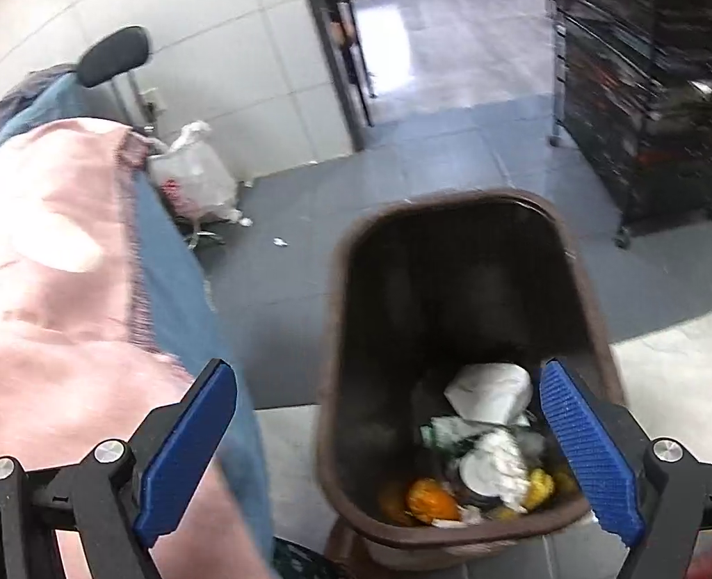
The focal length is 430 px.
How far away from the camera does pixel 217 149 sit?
1.39 metres

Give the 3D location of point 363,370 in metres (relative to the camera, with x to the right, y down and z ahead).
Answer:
(0.006, 0.074, 0.387)

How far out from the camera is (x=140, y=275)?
308 mm

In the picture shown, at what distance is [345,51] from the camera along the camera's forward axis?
5.056ft

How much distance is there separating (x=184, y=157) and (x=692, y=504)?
134.9 centimetres

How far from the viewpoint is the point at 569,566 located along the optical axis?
54.5 centimetres

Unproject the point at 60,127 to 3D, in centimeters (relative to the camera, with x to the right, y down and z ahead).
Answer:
(-35.1, -17.6, 38.5)

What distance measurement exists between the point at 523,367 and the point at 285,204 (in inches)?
38.84

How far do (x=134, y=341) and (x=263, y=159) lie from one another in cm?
129.8

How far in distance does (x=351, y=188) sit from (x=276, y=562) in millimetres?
1119

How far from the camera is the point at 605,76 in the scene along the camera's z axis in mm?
770

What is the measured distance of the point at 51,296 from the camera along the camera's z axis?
0.671ft

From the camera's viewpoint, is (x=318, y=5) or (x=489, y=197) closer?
(x=489, y=197)

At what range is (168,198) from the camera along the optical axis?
1.25 m

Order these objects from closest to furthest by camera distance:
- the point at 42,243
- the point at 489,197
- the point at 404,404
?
the point at 42,243 → the point at 489,197 → the point at 404,404

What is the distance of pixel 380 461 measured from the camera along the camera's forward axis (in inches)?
15.89

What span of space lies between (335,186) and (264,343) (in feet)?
1.88

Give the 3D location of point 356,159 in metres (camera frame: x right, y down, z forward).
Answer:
(-0.002, -0.441, 1.407)

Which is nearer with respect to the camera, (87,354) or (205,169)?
(87,354)

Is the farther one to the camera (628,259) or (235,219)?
(235,219)

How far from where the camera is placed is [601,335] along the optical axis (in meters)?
0.27

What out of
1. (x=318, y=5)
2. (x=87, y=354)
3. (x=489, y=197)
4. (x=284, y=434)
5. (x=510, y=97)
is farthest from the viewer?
(x=510, y=97)

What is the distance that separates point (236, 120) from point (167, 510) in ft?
4.66
